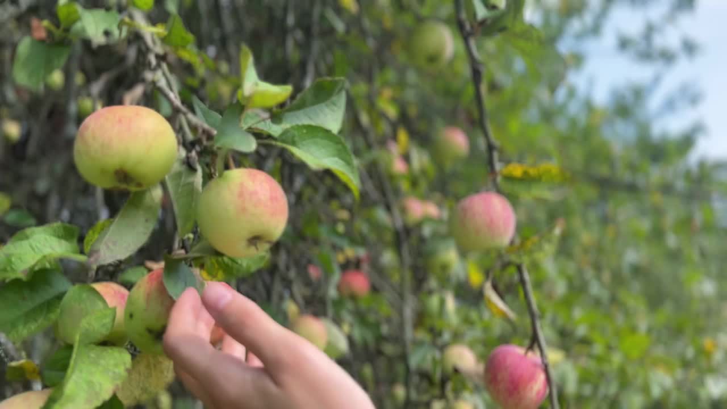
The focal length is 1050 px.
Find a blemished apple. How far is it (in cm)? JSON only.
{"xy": [125, 147], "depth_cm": 62.0}
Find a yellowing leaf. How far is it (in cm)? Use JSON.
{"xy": [534, 172], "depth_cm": 87.8}
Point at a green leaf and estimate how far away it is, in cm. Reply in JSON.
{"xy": [308, 109], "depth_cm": 67.5}
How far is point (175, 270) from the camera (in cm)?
59.7
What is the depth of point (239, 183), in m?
0.617
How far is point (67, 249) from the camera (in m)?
0.638
